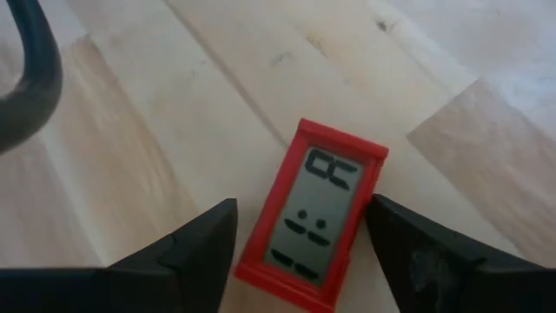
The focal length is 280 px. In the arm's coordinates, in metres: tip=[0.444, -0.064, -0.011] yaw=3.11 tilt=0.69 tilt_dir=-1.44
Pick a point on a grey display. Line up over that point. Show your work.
Grey display: at (317, 213)
Where the gripper would land: (305, 207)
Offset right in the picture ≈ 0.004 m
Offset up in the picture ≈ -0.003 m
Picture right, in the arm's axes = (cos(yaw), sin(yaw)) = (cos(3.11), sin(3.11)) = (-1.000, 0.032)
Picture up, in the arm's axes = (-sin(yaw), cos(yaw)) = (-0.032, -1.000)
Move = offset right × picture right + offset up × picture up = 0.004 × (-1.000, 0.032) + (-0.003) × (-0.032, -1.000) = (-0.004, 0.003) m
New position = tip + move = (0.444, -0.064) + (-0.004, 0.003) = (0.440, -0.061) m
Length of the move = √((-0.004)² + 0.003²) = 0.005 m
Already lined up (within 0.02 m)? 0.005 < 0.02, so yes
